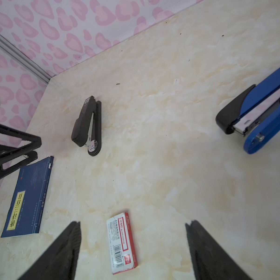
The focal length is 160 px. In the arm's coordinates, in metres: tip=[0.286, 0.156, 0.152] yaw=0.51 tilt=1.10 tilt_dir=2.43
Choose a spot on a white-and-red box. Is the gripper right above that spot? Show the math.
White-and-red box: pixel (121, 242)
Going straight down, the gripper lands at: (193, 234)
Gap right in the image ≈ -0.104 m
Gap up in the image ≈ -0.008 m
Image right, in the arm's axes = (cos(yaw), sin(yaw)) = (cos(0.51), sin(0.51)) = (0.873, 0.488)
Image up, in the arm's axes = (-sin(yaw), cos(yaw)) = (-0.488, 0.873)
Move = gap right × image right + gap up × image up = -0.104 × (0.873, 0.488) + (-0.008) × (-0.488, 0.873) = (-0.087, -0.058) m
New position = tip + move = (0.286, 0.156) + (-0.087, -0.058) = (0.199, 0.098) m
Length of the move = √((-0.087)² + (-0.058)²) = 0.105 m
Lined up (within 0.02 m)? 0.105 ≥ 0.02, so no
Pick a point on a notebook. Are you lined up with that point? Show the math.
Notebook: pixel (28, 196)
Going straight down, the gripper lands at: (193, 234)
Gap right in the image ≈ -0.415 m
Gap up in the image ≈ 0.089 m
Image right, in the arm's axes = (cos(yaw), sin(yaw)) = (cos(0.51), sin(0.51)) = (0.873, 0.488)
Image up, in the arm's axes = (-sin(yaw), cos(yaw)) = (-0.488, 0.873)
Move = gap right × image right + gap up × image up = -0.415 × (0.873, 0.488) + 0.089 × (-0.488, 0.873) = (-0.406, -0.125) m
New position = tip + move = (0.286, 0.156) + (-0.406, -0.125) = (-0.120, 0.031) m
Length of the move = √((-0.406)² + (-0.125)²) = 0.425 m
Lined up (within 0.02 m)? 0.425 ≥ 0.02, so no
